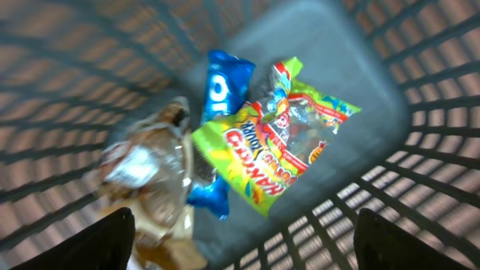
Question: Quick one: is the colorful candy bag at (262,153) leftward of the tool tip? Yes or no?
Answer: No

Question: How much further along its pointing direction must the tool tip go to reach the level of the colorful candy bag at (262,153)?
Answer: 0.162m

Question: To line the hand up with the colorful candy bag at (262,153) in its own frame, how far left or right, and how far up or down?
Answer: Right by 0.024m, then down by 0.063m

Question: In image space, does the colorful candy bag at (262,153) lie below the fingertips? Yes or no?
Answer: No

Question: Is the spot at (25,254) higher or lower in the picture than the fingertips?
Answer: Lower

